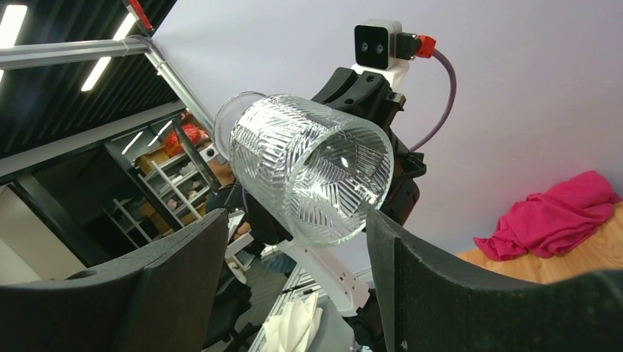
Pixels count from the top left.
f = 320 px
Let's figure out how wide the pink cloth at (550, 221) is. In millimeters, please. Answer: 145 mm.
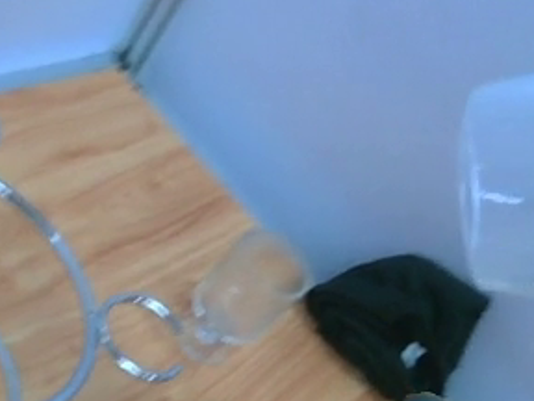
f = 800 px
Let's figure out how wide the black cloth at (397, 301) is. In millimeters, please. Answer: 150 mm.
